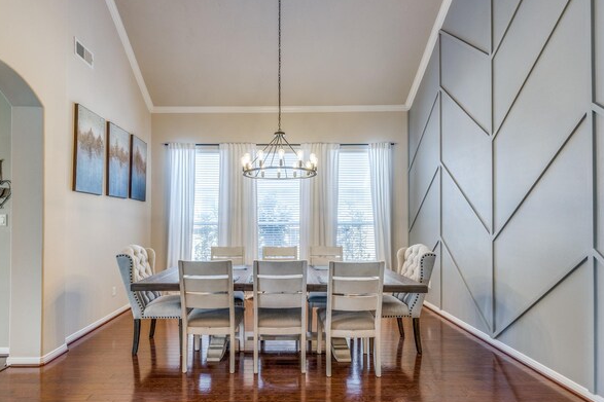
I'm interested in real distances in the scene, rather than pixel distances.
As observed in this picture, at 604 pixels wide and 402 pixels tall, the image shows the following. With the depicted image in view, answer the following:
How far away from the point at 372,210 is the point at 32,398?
477cm

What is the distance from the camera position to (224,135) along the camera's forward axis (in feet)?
18.8

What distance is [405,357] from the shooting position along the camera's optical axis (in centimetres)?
312

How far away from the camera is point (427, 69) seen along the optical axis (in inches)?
199

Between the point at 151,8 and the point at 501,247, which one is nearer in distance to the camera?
the point at 501,247

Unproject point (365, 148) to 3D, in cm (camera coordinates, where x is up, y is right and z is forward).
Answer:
(90, 109, 581)

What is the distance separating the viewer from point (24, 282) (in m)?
2.84

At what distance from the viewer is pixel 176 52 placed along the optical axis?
4.86 m

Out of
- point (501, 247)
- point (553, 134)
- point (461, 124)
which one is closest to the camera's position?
point (553, 134)

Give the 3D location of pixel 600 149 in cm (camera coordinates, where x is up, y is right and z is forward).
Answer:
(34, 200, 231)

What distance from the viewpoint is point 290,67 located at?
5143 millimetres

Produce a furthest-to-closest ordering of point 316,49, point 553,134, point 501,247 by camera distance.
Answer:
point 316,49 > point 501,247 > point 553,134

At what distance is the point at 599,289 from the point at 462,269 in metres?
1.78

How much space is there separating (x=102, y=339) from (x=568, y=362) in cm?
422

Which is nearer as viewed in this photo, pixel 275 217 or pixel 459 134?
pixel 459 134

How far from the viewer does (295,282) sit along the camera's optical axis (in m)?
2.66

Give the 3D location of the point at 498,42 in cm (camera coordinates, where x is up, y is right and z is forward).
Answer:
(157, 195, 340)

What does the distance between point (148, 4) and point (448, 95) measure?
4004mm

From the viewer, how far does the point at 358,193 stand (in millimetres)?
5777

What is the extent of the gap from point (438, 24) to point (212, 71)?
3.28 meters

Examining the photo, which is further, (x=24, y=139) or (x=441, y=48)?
(x=441, y=48)

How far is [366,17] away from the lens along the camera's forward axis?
4.52 meters

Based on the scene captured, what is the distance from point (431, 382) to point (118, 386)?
242 cm
